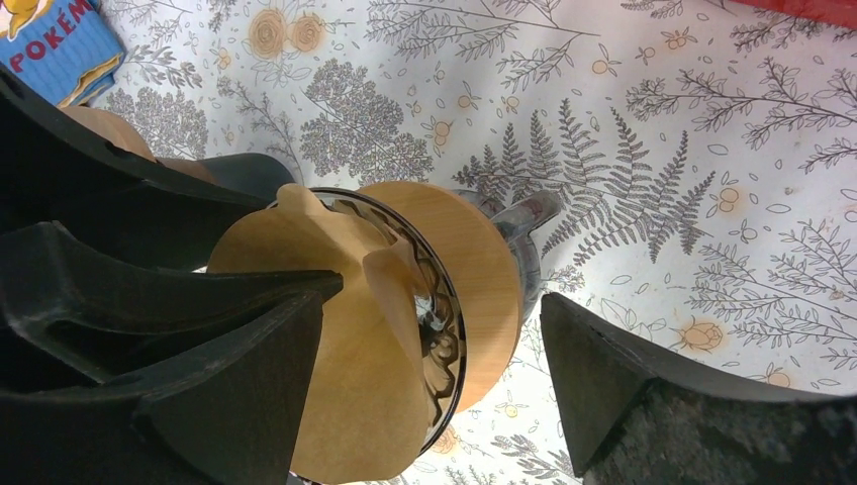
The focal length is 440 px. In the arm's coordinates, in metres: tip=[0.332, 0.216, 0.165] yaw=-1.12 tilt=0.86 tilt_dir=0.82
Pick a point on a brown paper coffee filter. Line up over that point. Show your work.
Brown paper coffee filter: at (364, 421)
Spot straight below the gripper: (431, 300)
Offset right in the picture ≈ -0.021 m
Offset up in the picture ≈ -0.042 m
Picture right, in the arm's axes = (cos(yaw), sin(yaw)) = (cos(-1.12), sin(-1.12)) = (0.436, -0.900)
Picture up, in the arm's axes = (-sin(yaw), cos(yaw)) = (0.900, 0.436)
Move = offset right × picture right + offset up × picture up = -0.021 × (0.436, -0.900) + (-0.042) × (0.900, 0.436) = (-0.047, 0.001) m
New position = tip + move = (0.332, 0.216) + (-0.047, 0.001) = (0.285, 0.217) m
Distance to move = √((-0.047)² + 0.001²) = 0.047 m
Already lined up (within 0.02 m)? 0.047 ≥ 0.02, so no
